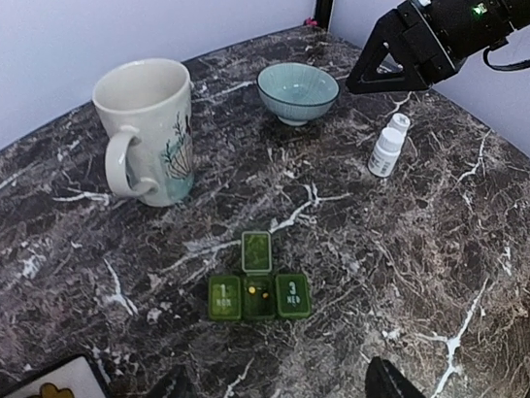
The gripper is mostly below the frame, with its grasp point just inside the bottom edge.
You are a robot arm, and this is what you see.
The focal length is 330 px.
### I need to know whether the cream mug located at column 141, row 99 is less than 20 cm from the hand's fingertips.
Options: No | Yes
No

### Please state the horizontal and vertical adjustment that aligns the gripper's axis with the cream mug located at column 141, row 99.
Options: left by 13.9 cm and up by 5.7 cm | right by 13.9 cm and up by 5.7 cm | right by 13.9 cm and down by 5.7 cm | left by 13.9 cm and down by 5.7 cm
left by 13.9 cm and up by 5.7 cm

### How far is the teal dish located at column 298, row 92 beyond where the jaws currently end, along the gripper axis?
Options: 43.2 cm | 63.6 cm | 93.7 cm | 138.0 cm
43.2 cm

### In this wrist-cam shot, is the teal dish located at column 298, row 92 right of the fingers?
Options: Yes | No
Yes

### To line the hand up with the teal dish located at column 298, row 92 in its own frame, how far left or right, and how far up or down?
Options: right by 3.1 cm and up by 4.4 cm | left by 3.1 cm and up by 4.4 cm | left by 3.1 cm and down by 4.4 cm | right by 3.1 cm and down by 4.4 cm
right by 3.1 cm and up by 4.4 cm

